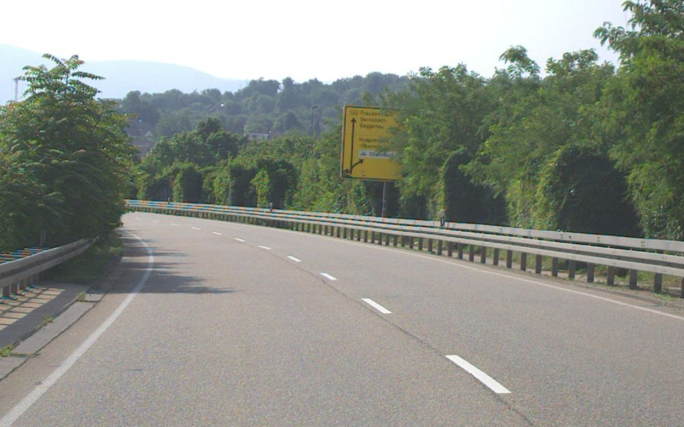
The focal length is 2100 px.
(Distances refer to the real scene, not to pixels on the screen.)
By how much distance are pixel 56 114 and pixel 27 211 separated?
2.64 m

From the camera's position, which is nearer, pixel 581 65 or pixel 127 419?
pixel 127 419

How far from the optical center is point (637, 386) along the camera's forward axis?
56.4ft

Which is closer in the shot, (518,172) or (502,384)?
(502,384)

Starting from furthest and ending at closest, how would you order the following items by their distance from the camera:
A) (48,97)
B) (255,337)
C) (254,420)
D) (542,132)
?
(542,132) → (48,97) → (255,337) → (254,420)

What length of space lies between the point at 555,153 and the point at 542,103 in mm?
2479

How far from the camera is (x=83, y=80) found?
3760 centimetres

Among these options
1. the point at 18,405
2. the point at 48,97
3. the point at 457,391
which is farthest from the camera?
the point at 48,97

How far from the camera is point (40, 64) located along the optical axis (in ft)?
126

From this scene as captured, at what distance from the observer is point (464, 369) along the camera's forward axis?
727 inches

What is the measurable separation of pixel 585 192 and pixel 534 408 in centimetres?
4216

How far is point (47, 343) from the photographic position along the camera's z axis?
21.6 m

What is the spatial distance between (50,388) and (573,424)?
4.54 meters

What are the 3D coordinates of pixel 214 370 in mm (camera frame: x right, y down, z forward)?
(-1108, 1361, 18309)

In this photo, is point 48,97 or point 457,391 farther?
point 48,97

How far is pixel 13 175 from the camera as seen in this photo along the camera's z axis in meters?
35.8

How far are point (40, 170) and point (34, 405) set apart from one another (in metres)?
20.7

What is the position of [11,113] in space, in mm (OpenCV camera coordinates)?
(-5877, -1777, 37354)

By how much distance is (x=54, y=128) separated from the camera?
37367 millimetres

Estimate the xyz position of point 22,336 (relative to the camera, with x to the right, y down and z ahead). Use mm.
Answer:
(-3283, 1254, 21527)

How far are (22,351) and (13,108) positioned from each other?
1825 centimetres

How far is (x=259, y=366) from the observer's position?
18.8 m

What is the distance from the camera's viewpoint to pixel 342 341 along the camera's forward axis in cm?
2208
